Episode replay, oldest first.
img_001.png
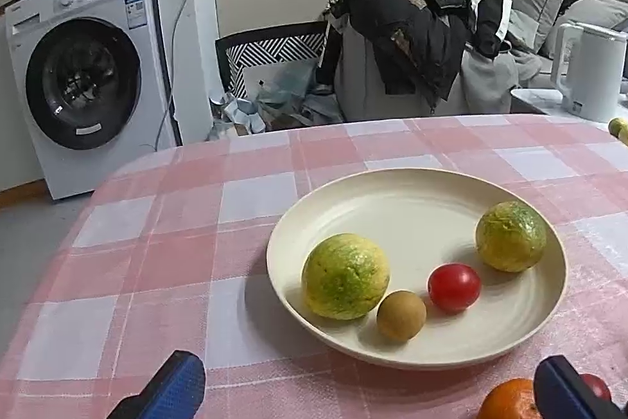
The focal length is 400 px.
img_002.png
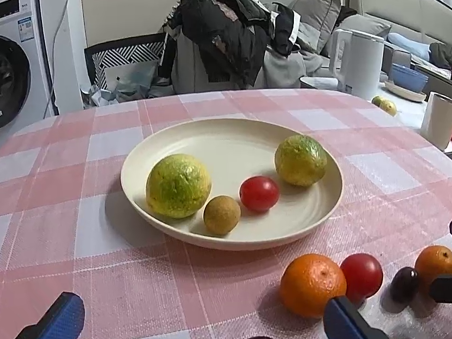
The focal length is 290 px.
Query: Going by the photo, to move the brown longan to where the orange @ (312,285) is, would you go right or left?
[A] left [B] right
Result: B
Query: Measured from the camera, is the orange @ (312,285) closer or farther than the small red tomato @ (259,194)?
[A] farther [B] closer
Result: B
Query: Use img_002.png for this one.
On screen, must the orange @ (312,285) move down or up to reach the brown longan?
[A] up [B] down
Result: A
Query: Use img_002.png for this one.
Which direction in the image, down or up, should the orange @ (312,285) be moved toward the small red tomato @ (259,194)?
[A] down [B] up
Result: B
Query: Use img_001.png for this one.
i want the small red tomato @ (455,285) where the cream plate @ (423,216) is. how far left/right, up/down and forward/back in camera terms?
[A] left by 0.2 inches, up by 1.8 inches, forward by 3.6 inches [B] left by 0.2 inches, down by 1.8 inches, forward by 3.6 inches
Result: A
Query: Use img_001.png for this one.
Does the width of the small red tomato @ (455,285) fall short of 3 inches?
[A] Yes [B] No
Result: A
